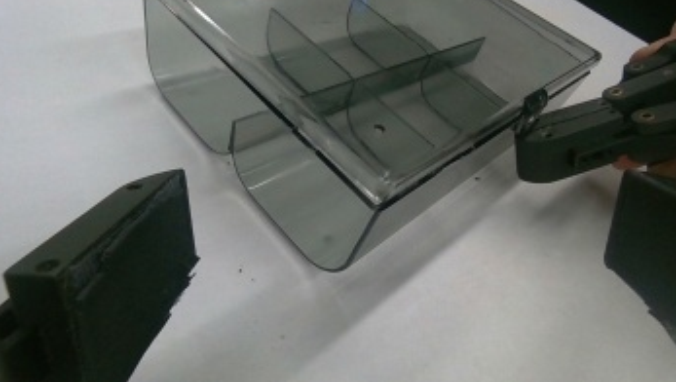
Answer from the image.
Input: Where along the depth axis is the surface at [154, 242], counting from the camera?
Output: about 0.081 m
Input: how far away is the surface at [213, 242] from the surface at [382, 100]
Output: about 0.111 m
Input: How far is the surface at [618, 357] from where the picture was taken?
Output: about 0.159 m
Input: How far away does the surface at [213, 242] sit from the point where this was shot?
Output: about 0.144 m
